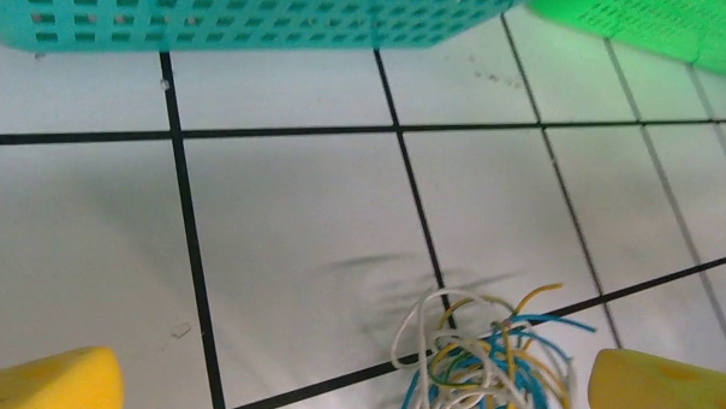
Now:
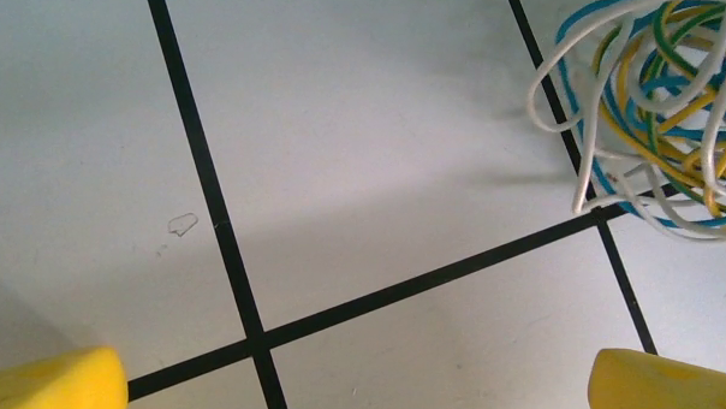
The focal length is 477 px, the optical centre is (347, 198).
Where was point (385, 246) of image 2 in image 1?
[313, 356]
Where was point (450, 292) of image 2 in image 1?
[353, 392]
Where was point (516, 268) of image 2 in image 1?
[399, 378]
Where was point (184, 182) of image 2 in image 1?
[185, 301]
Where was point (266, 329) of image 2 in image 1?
[227, 408]
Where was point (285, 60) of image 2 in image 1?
[261, 223]
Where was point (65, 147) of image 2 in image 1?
[110, 271]
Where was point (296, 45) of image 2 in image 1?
[270, 213]
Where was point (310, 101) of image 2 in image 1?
[275, 252]
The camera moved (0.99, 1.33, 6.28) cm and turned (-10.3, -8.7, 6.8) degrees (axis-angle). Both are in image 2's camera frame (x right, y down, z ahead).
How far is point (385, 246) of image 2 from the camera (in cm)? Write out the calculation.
In image 1: (313, 356)
Lens distortion: small
With the camera's turn undone = (313, 356) rotated by (10.3, 8.7, -6.8) degrees = (399, 264)
Parallax in y = 264 - 246 = 18 px
Pixels from centre = 264 - 198 = 66 px
Depth = (focal length * move down - pixels from centre * move ahead) / parallax = (477 * 1.33 - 66 * 6.28) / 18 = (634.41 - 414.48) / 18 = 219.93 / 18 = 12.2 cm
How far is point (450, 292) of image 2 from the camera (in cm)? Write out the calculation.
In image 1: (353, 392)
Lens distortion: small
With the camera's turn undone = (353, 392) rotated by (10.3, 8.7, -6.8) degrees = (441, 294)
Parallax in x = 441 - 450 = -9 px, too small to triangulate
Depth: about 11.8 cm
